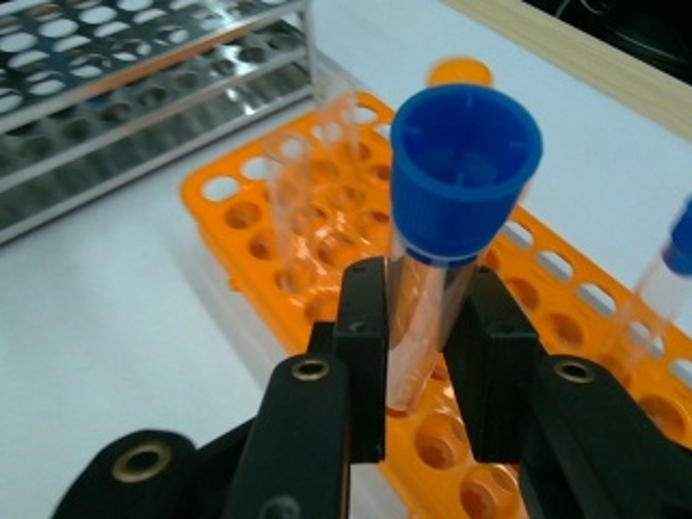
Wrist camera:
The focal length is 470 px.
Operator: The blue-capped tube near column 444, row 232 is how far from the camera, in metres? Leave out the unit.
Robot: 0.057
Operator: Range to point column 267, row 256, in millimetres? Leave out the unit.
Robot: 215
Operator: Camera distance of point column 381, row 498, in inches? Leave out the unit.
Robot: 7.7
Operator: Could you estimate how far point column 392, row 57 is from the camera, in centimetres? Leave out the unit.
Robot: 37.9
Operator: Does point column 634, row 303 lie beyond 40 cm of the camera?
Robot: No
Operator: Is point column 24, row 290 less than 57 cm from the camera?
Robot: Yes
